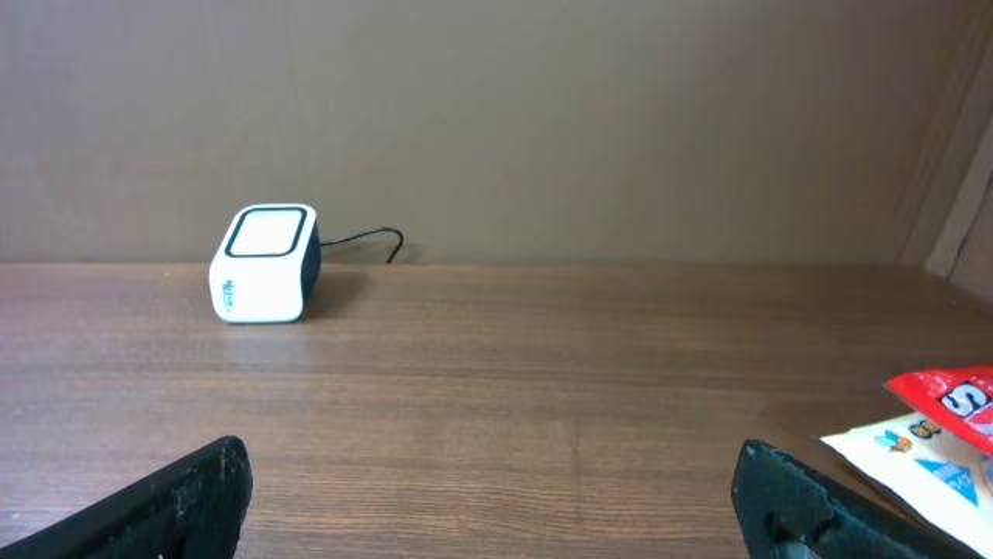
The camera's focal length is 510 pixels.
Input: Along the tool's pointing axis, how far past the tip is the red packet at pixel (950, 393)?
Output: It's 6.3 inches.
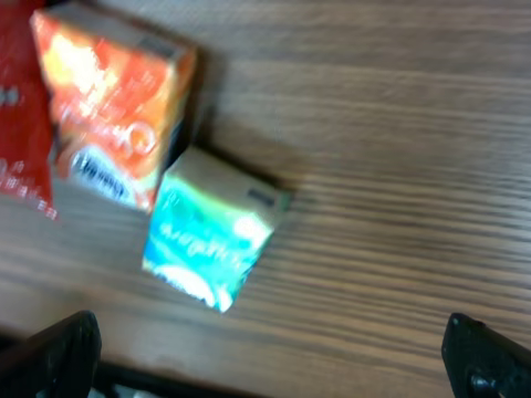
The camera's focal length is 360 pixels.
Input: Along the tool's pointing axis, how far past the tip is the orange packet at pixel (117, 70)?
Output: It's 2.4 inches.
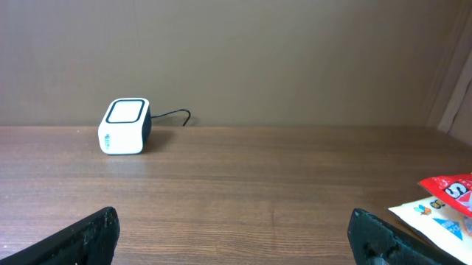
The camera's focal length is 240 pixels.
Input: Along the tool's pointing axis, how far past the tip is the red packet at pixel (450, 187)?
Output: It's 6.3 inches.
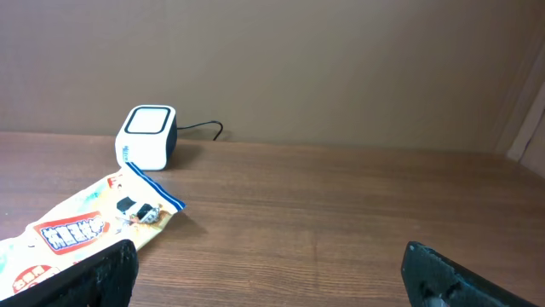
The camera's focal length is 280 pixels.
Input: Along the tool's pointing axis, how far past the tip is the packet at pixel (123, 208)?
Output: It's 8.1 inches.
